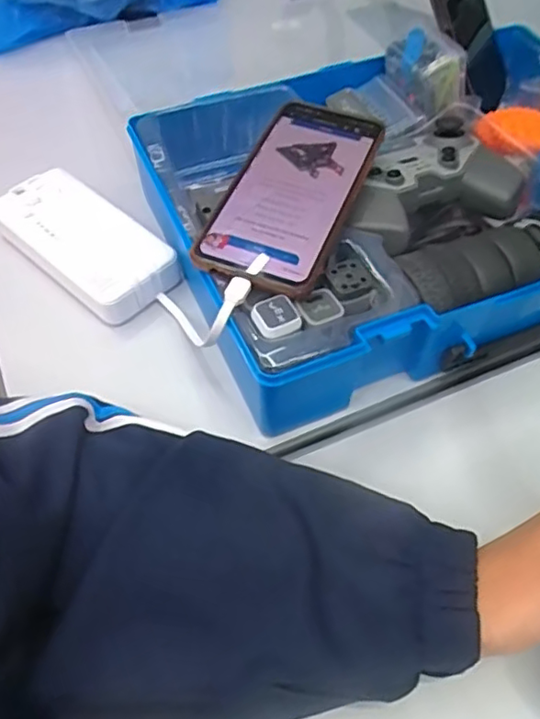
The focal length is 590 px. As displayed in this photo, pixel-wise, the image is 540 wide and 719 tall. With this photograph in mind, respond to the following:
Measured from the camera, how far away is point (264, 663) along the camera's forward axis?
25.8 cm

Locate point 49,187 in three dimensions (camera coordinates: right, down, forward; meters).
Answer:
(-0.165, -0.128, 0.442)

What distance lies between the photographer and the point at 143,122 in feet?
1.42

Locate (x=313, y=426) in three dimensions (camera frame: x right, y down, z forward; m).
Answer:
(0.027, 0.042, 0.368)

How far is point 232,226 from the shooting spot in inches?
14.14

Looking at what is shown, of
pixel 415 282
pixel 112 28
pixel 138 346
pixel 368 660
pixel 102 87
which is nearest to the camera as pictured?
pixel 368 660

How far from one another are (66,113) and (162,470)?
0.61m

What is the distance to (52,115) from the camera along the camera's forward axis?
733mm

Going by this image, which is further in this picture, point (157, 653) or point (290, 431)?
point (290, 431)

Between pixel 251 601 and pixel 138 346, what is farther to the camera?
pixel 138 346

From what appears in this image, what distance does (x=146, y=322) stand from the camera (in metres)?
0.41

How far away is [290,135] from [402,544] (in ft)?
0.89

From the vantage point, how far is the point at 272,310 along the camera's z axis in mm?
329

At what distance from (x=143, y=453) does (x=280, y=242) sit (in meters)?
0.15

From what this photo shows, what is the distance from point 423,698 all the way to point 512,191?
1.016 ft

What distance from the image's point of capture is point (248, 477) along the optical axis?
29.0 centimetres

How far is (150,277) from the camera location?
1.319ft

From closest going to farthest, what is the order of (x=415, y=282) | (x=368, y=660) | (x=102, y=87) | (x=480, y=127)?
(x=368, y=660)
(x=415, y=282)
(x=480, y=127)
(x=102, y=87)

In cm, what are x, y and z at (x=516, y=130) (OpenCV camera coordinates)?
(18.5, -17.2, 45.0)

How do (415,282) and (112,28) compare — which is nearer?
(415,282)

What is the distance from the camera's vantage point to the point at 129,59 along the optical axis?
668 millimetres

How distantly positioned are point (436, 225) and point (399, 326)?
4.27 inches

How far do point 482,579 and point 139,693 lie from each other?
157 millimetres
